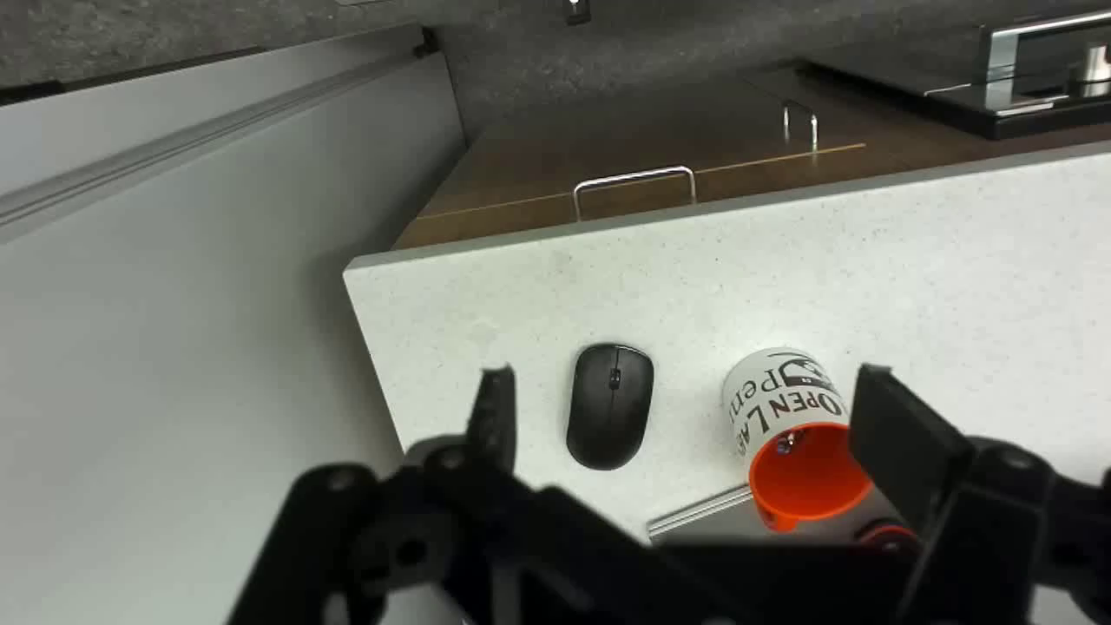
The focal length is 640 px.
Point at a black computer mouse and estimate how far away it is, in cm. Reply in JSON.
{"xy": [611, 389], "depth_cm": 49.2}
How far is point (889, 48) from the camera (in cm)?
83.3
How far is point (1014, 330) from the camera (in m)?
0.475
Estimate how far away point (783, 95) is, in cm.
82.0
